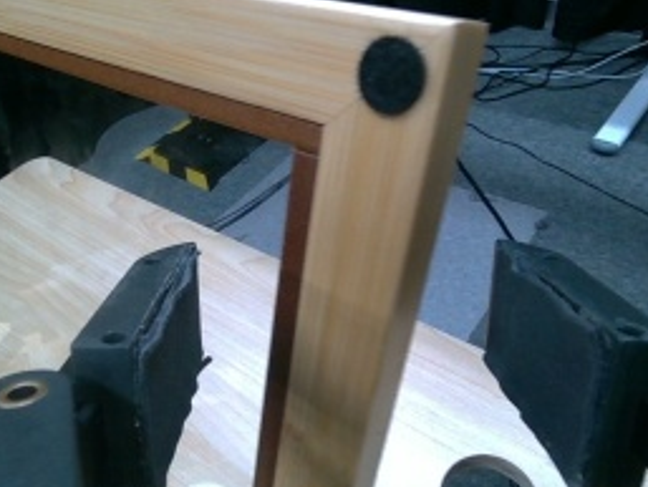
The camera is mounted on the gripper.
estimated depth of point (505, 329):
0.095 m
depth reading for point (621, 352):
0.069 m
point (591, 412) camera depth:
0.073 m
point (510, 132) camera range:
1.557 m
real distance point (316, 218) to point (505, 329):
0.037 m
